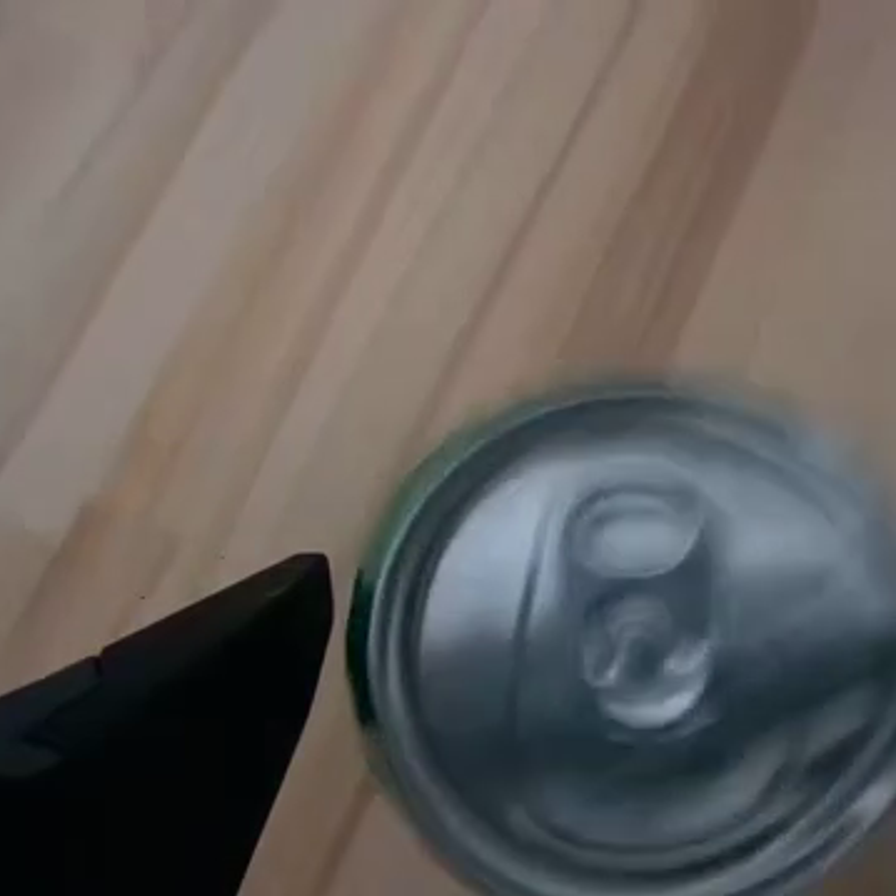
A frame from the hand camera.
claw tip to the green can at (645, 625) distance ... 3.2 cm
